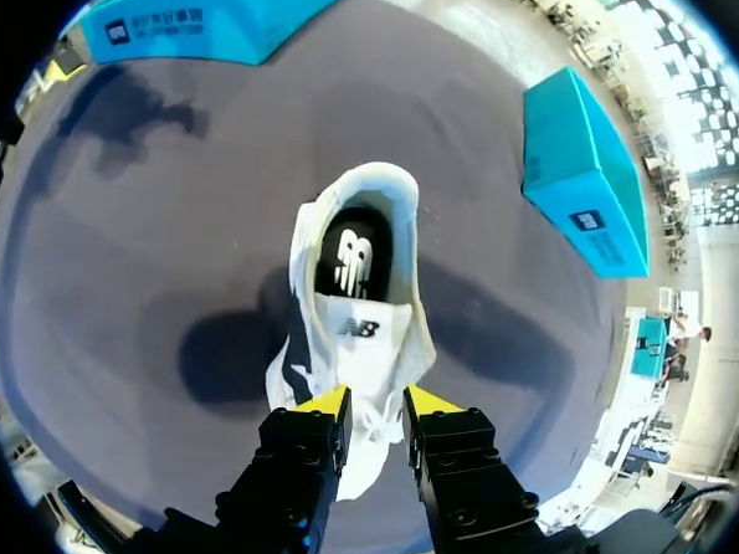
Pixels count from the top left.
Query: Answer this for the image: pixel (470, 132) closer to the camera than pixel (555, 441)? Write 1 for yes and 0 for no.
Result: 1
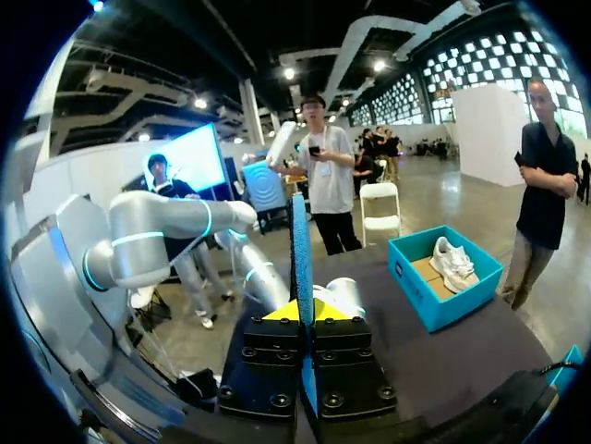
Query: Answer this for the image: pixel (262, 339) closer to the camera than pixel (439, 349)? Write 1 for yes and 0 for no.
Result: 1
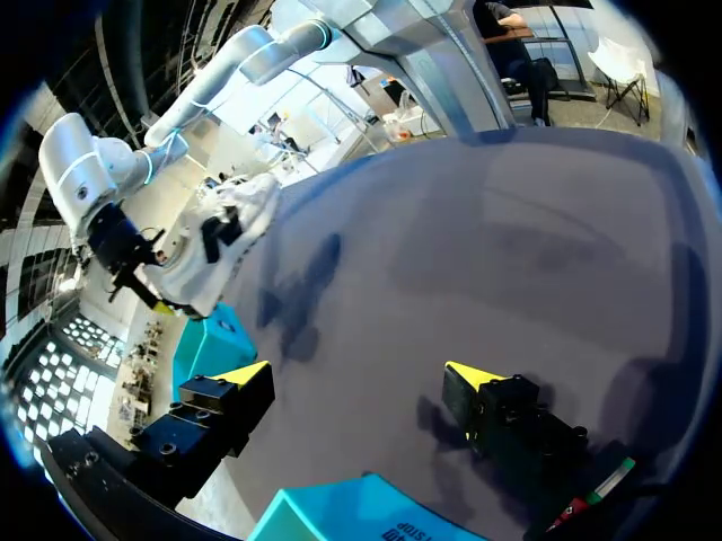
Query: Answer this for the image: pixel (473, 416) closer to the camera than pixel (372, 342)? Write 1 for yes and 0 for no.
Result: 1
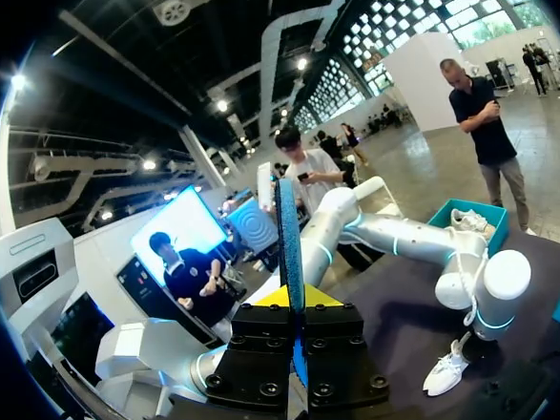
Query: Answer this for the image: pixel (262, 234) closer to the camera than pixel (305, 195)? Write 1 for yes and 0 for no.
Result: 0
